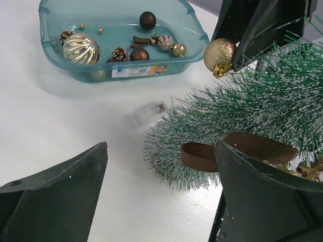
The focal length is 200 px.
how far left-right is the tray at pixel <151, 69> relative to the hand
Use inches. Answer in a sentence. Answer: Measured sideways from the fingers, the position of the tray at pixel <151, 69> is 0.9 inches left.
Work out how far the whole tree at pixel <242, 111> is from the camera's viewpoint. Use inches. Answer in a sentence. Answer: In this image, the depth of the whole tree at pixel <242, 111> is roughly 7.6 inches.
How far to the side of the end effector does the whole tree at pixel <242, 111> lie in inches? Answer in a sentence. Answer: The lateral move that lines the hand up with the whole tree at pixel <242, 111> is 3.2 inches right.
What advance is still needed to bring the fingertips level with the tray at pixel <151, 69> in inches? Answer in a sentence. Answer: Ignoring sideways offset, the tray at pixel <151, 69> is ahead of the fingertips along the gripper's pointing direction by 11.7 inches.
